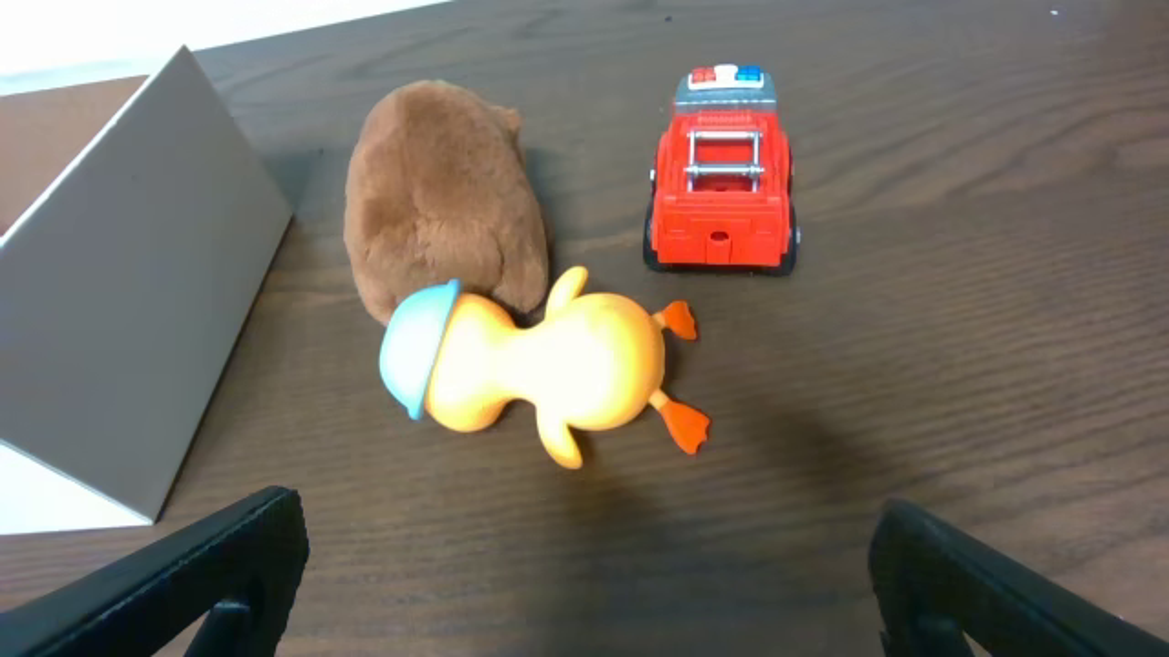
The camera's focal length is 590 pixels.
Is the red truck's width under 5 in? Return a boolean. -> True
What's the overall length of the red truck, in inches? -> 3.3 in, roughly.
What's the distance from my viewpoint to the brown plush, in inches? -> Estimated at 9.1 in.
